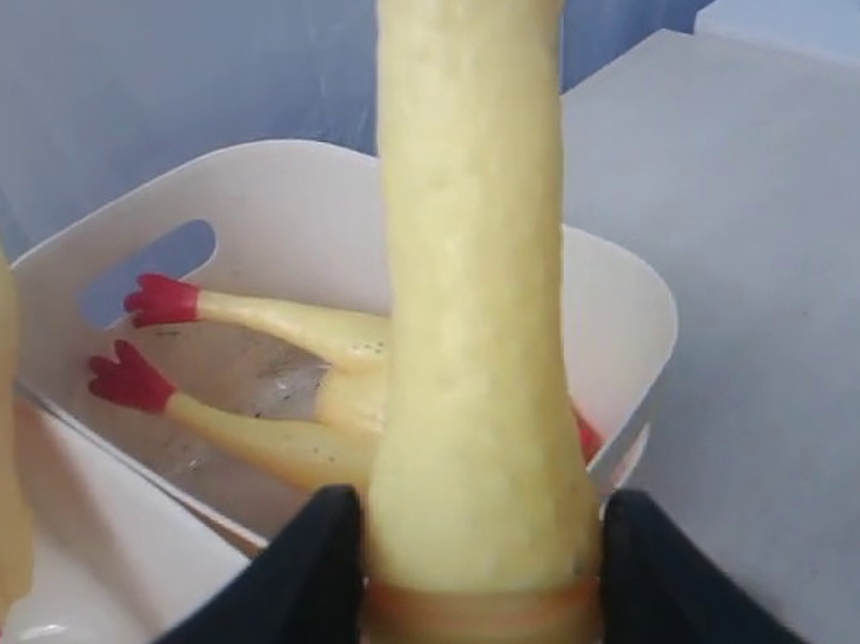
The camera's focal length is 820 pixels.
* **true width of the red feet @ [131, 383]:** 0.022 meters.
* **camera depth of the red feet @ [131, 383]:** 0.360 meters.
